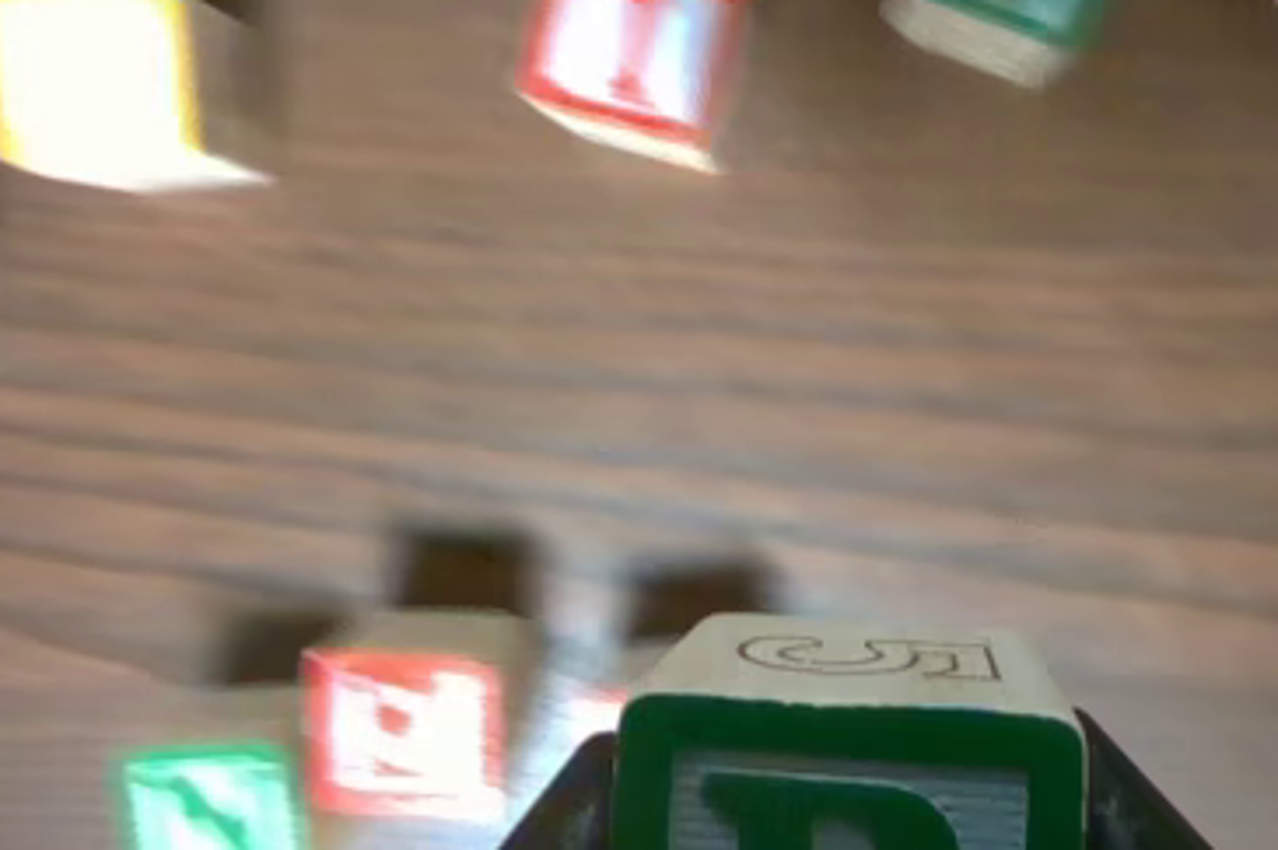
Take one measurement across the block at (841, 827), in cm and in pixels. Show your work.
Real size ≈ 3.1 cm
Opposite edges: (614, 827), (1083, 827)
Size in the image = 1083 - 614 = 469 px
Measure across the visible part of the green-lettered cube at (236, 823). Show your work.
Real size ≈ 3.2 cm
Opposite edges: (128, 830), (303, 819)
Size in the image = sqrt((303 - 128)^2 + (830 - 819)^2) = 175 px
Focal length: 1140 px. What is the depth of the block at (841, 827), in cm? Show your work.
Depth = focal length * real size / size in the image = 1140 * 3.1 / 469 = 7.5 cm
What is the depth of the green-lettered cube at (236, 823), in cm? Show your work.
Depth = focal length * real size / size in the image = 1140 * 3.2 / 175 = 20.8 cm
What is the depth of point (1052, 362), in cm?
22.7
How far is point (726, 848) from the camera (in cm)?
7.3
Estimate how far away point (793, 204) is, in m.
0.224
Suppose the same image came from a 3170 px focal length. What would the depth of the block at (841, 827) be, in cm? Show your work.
Depth = focal length * real size / size in the image = 3170 * 3.1 / 469 = 21.0 cm
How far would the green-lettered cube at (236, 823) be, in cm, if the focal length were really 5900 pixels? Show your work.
Depth = focal length * real size / size in the image = 5900 * 3.2 / 175 = 107.9 cm
